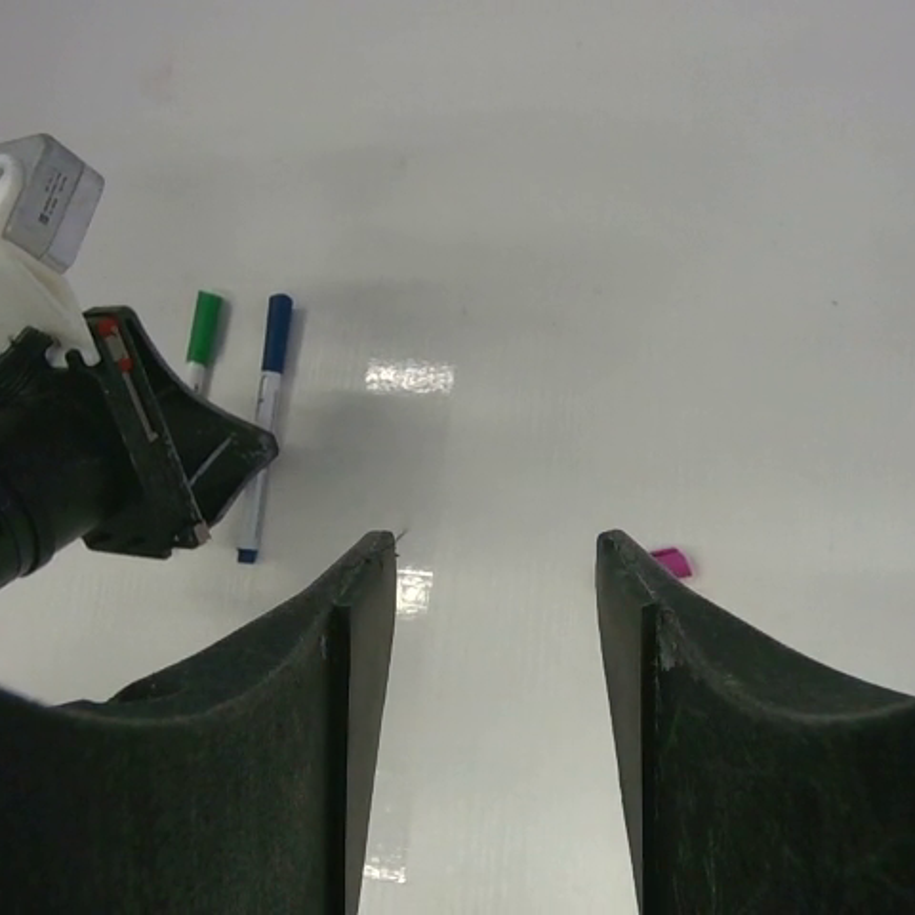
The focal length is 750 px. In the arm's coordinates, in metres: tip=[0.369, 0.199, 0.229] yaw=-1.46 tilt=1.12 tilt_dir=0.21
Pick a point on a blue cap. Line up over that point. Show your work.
Blue cap: pixel (279, 305)
Where the gripper would land: (589, 597)
Gap right in the picture ≈ -0.157 m
Gap up in the picture ≈ 0.153 m
Picture right, in the arm's axes = (cos(yaw), sin(yaw)) = (cos(-1.46), sin(-1.46)) = (0.111, -0.994)
Picture up, in the arm's axes = (-sin(yaw), cos(yaw)) = (0.994, 0.111)
Move = gap right × picture right + gap up × picture up = -0.157 × (0.111, -0.994) + 0.153 × (0.994, 0.111) = (0.135, 0.173) m
Goal = tip + move = (0.369, 0.199) + (0.135, 0.173) = (0.504, 0.372) m
Length of the move = √(0.135² + 0.173²) = 0.219 m
Lined up before the move (within 0.02 m)? 0.219 ≥ 0.02, so no
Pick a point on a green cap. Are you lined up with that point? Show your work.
Green cap: pixel (206, 319)
Where the gripper would land: (589, 597)
Gap right in the picture ≈ -0.200 m
Gap up in the picture ≈ 0.149 m
Picture right, in the arm's axes = (cos(yaw), sin(yaw)) = (cos(-1.46), sin(-1.46)) = (0.111, -0.994)
Picture up, in the arm's axes = (-sin(yaw), cos(yaw)) = (0.994, 0.111)
Move = gap right × picture right + gap up × picture up = -0.200 × (0.111, -0.994) + 0.149 × (0.994, 0.111) = (0.126, 0.215) m
Goal = tip + move = (0.369, 0.199) + (0.126, 0.215) = (0.495, 0.414) m
Length of the move = √(0.126² + 0.215²) = 0.249 m
Lined up (within 0.02 m)? 0.249 ≥ 0.02, so no
